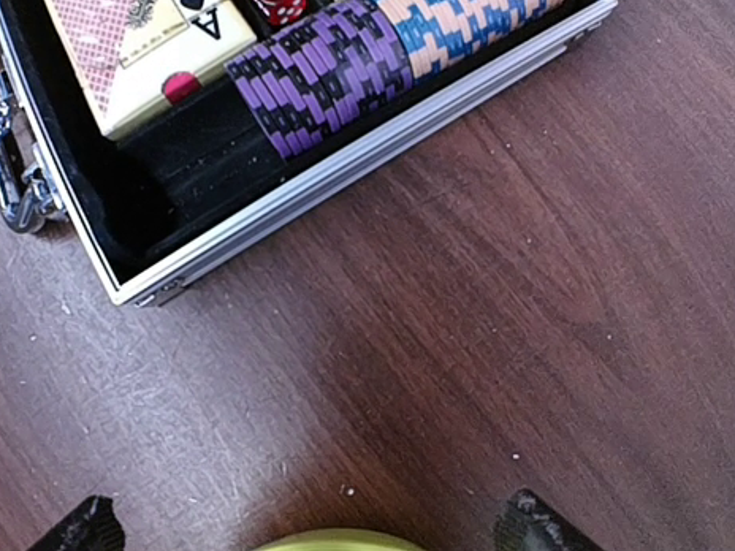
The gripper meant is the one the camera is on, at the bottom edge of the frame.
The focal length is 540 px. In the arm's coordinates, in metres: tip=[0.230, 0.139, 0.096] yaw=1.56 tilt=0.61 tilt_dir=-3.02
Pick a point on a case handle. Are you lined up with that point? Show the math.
Case handle: at (27, 200)
Spot straight below the gripper: (332, 444)
Gap right in the image ≈ -0.108 m
Gap up in the image ≈ 0.086 m
Image right, in the arm's axes = (cos(yaw), sin(yaw)) = (cos(1.56), sin(1.56)) = (0.011, 1.000)
Image up, in the arm's axes = (-sin(yaw), cos(yaw)) = (-1.000, 0.011)
Move = gap right × image right + gap up × image up = -0.108 × (0.011, 1.000) + 0.086 × (-1.000, 0.011) = (-0.087, -0.107) m
Target = tip + move = (0.230, 0.139) + (-0.087, -0.107) = (0.143, 0.032) m
Distance to move = √((-0.087)² + (-0.107)²) = 0.138 m
Lined up (within 0.02 m)? 0.138 ≥ 0.02, so no
